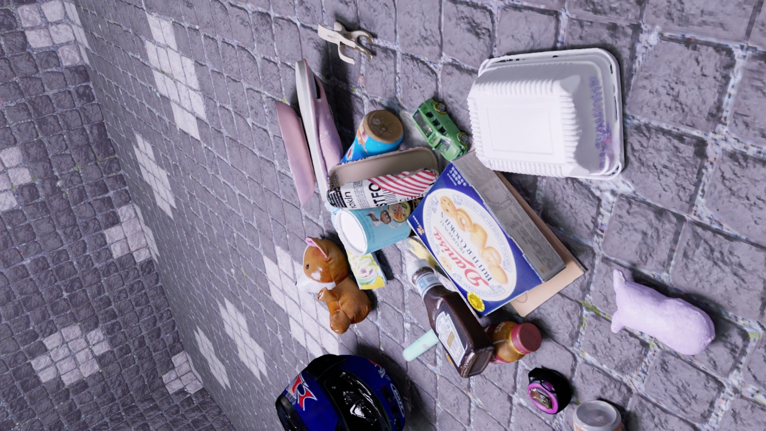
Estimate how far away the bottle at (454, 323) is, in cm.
81.7
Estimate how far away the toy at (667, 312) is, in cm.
58.0
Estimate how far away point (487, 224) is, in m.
0.704
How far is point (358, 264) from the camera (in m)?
1.009
